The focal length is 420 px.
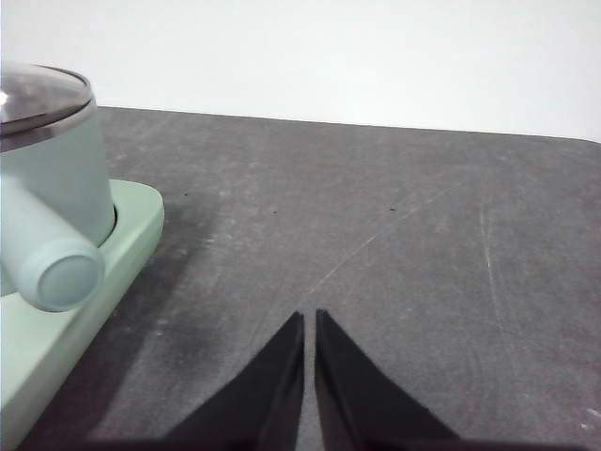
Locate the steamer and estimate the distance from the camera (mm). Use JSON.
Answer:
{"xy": [56, 169], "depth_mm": 228}

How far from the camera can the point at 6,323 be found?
21.3cm

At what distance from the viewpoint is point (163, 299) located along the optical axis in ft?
1.03

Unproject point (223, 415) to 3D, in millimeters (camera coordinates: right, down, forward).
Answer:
(-14, 33, 72)

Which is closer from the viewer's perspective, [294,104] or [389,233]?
[389,233]

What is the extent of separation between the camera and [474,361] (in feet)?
0.92

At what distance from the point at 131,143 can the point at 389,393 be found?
1.899 feet

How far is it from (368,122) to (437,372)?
1.650 ft

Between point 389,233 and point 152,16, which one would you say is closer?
point 389,233

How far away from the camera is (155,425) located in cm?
23.0

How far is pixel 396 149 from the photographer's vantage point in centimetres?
61.4

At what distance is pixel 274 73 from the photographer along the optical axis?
2.215ft

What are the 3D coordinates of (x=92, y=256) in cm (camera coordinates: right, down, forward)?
(-8.5, 1.3, 16.8)

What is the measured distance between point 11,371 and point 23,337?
0.02 meters

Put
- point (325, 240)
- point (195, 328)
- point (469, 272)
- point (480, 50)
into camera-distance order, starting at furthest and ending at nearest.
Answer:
point (480, 50) > point (325, 240) > point (469, 272) > point (195, 328)

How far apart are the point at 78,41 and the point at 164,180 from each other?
1.208 ft

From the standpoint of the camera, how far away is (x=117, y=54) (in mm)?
682

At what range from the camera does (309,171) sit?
53.2 cm
